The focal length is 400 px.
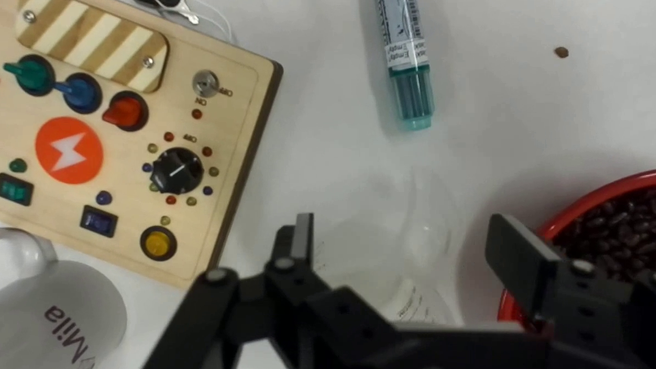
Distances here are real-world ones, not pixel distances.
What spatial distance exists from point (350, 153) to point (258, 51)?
84mm

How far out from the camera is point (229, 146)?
0.23 meters

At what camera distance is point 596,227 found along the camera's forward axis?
9.54 inches

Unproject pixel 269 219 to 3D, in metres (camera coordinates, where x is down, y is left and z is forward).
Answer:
(0.023, 0.039, 0.267)

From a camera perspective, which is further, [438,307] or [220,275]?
[438,307]

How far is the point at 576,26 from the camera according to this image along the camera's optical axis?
230 millimetres

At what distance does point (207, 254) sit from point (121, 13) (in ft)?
0.47

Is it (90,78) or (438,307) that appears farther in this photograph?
(438,307)

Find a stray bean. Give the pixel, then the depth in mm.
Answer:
(561, 51), 234 mm

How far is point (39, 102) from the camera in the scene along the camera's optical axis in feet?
0.75

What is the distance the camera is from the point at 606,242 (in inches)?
9.54

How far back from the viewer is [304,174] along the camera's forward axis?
0.852 ft

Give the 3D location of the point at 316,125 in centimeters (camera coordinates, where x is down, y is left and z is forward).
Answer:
(-3.7, 0.7, 25.3)

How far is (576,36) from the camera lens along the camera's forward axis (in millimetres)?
231

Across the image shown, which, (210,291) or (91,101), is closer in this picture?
(210,291)

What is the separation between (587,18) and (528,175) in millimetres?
93

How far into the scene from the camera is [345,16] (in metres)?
0.24

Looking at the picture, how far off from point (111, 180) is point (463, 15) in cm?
22.7
